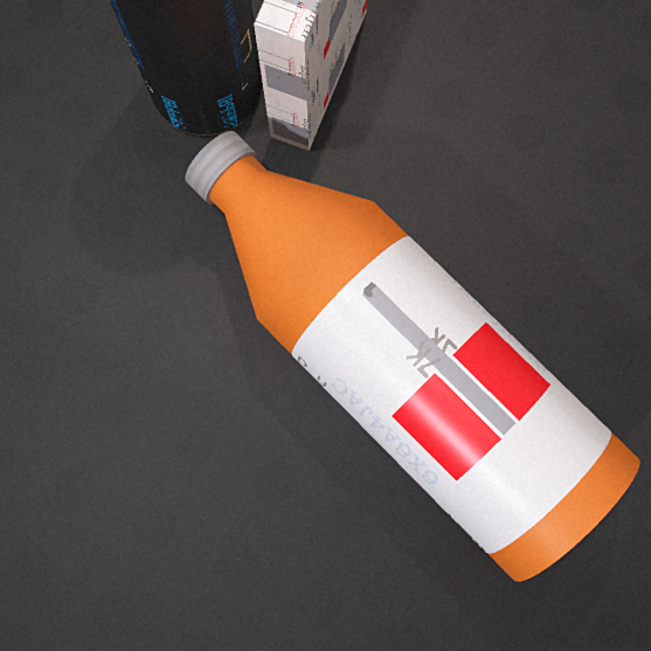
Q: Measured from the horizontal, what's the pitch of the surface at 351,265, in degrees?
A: 3 deg
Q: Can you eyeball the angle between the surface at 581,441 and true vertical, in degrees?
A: 60 deg
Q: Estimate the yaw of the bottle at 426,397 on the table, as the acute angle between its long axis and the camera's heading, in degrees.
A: 45 deg
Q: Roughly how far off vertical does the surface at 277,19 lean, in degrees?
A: 90 deg
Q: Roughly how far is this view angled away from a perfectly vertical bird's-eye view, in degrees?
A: 11 deg
